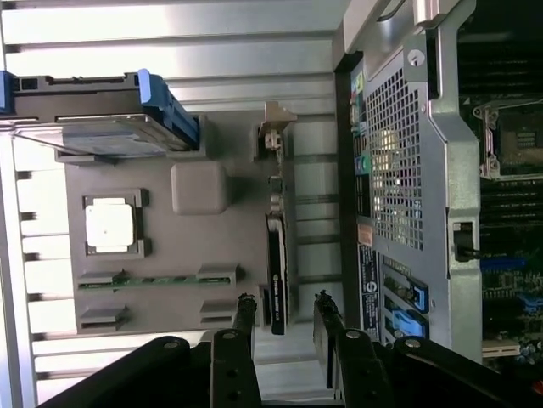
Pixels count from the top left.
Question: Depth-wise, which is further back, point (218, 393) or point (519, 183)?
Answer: point (519, 183)

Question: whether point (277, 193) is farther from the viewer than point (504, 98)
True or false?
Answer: false

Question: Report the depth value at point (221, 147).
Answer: 13 inches

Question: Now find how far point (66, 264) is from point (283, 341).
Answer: 9 inches

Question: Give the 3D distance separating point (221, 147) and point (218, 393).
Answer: 10 inches

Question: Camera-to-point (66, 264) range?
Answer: 13 inches

